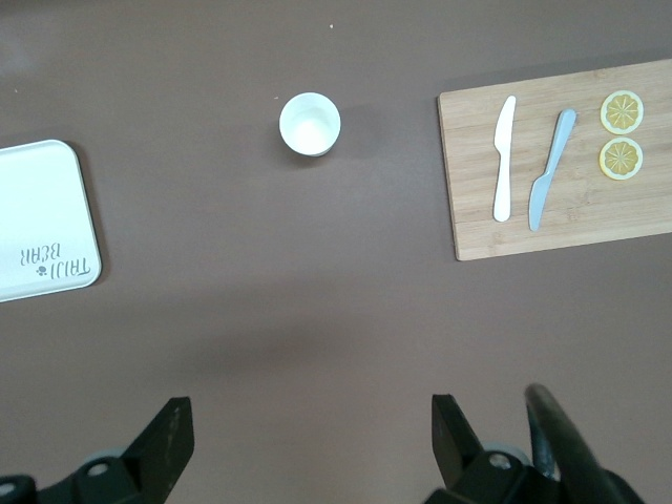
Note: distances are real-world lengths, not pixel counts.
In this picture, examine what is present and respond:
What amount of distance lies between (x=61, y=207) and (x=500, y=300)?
66.5 cm

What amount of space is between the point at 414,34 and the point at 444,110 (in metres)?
0.119

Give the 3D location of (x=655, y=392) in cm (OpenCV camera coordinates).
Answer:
(47.2, 20.6, 59.9)

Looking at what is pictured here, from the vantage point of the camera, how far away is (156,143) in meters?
0.593

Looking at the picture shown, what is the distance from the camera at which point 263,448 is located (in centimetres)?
62.4

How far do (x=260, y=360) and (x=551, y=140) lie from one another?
1.727 feet

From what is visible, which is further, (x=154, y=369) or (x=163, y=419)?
(x=154, y=369)

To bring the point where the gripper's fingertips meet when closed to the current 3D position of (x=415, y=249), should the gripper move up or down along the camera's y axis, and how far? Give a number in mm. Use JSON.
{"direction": "up", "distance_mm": 66}

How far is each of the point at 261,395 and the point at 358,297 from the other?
21.0 cm

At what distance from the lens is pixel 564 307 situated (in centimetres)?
59.4

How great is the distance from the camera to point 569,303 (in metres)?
0.593

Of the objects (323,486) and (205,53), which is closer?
(205,53)

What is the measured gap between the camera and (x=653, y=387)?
599mm

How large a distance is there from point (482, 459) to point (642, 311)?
0.634 m

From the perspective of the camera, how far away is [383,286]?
60.0 cm

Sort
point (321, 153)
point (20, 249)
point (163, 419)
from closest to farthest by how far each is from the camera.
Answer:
point (163, 419)
point (321, 153)
point (20, 249)

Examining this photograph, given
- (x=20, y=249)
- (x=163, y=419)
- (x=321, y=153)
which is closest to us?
(x=163, y=419)

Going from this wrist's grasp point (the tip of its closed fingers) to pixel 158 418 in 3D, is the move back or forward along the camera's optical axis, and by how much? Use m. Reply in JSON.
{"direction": "back", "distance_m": 0.033}

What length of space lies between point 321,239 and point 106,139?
35.1 cm

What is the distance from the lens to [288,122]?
1.756ft

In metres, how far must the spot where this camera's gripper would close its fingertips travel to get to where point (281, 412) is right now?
0.495

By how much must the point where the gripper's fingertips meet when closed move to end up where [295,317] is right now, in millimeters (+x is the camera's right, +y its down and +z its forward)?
(-53, 36, 443)

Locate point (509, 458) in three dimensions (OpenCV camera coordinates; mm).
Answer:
(43, 52, 102)

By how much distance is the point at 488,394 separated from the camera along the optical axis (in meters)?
0.607

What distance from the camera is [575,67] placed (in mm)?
568

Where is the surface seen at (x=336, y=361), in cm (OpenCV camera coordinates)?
(-0.3, 16.2, 61.0)

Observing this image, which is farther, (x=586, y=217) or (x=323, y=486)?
(x=323, y=486)
